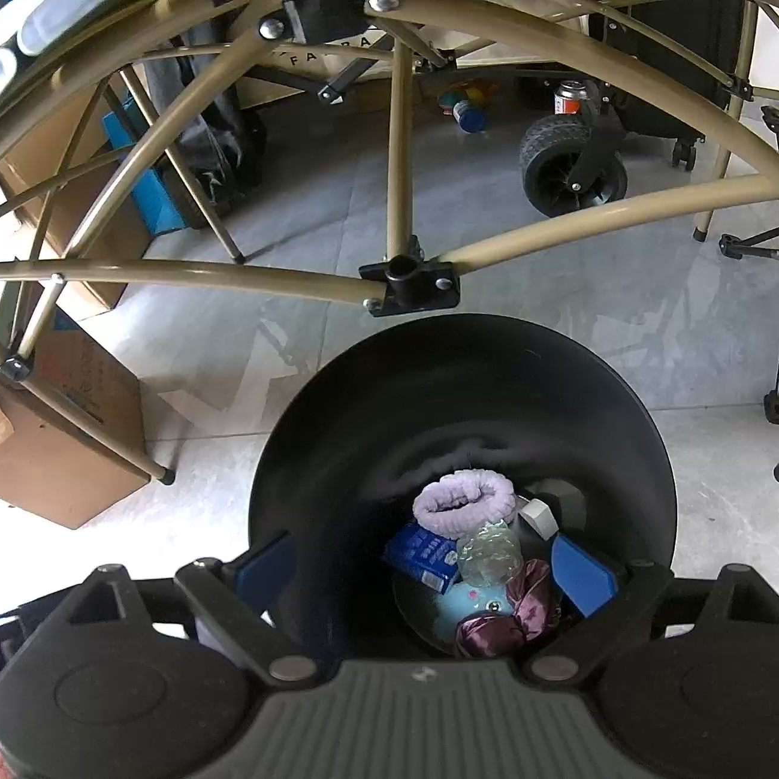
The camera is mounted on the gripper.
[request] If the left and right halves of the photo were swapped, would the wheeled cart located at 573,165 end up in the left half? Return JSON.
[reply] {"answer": "yes"}
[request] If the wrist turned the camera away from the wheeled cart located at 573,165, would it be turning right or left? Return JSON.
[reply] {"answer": "left"}
